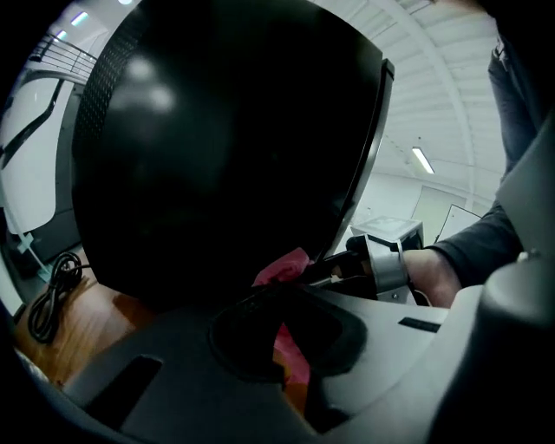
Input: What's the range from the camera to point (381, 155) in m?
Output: 3.35
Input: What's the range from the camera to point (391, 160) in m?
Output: 3.34
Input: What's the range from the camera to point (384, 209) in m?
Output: 4.25
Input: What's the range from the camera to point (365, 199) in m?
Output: 5.00
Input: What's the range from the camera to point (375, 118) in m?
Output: 0.13
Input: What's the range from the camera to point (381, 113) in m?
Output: 0.12
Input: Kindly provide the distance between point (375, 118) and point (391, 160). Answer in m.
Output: 5.09
